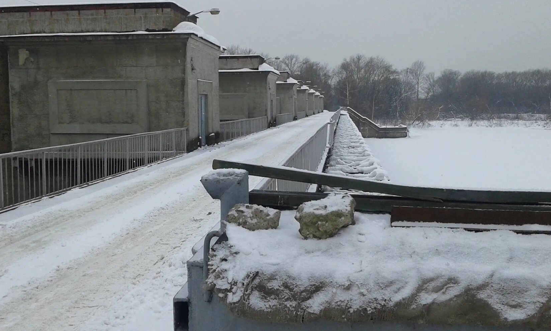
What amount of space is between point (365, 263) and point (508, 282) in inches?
25.6

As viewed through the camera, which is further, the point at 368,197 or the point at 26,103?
the point at 26,103

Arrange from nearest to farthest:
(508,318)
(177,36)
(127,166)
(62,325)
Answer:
(508,318), (62,325), (127,166), (177,36)

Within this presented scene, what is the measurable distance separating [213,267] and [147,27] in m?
18.8

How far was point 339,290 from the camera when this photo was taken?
243 cm

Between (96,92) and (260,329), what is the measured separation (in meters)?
19.1

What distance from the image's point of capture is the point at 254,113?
38.2 metres

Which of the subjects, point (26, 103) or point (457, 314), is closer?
point (457, 314)

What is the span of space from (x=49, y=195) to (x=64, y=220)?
247 cm

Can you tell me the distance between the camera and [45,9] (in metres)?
19.7

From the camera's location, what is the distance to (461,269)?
2.45m

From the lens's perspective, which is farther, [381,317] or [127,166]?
[127,166]

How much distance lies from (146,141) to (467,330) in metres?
14.7

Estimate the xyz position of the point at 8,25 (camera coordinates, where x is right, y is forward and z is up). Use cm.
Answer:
(-1069, 2009, 561)

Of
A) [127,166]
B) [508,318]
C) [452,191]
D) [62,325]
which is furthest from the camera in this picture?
[127,166]

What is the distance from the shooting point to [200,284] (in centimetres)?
265

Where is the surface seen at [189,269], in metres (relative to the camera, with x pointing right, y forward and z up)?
(-0.45, 2.66, -0.54)

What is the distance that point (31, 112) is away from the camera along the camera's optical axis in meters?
20.1

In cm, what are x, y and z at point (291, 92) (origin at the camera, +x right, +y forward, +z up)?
(176, 5661, 811)

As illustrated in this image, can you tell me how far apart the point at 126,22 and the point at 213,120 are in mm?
6505

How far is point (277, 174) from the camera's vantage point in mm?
3025

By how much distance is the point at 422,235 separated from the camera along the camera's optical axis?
2723mm

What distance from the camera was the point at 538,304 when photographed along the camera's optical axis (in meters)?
2.36
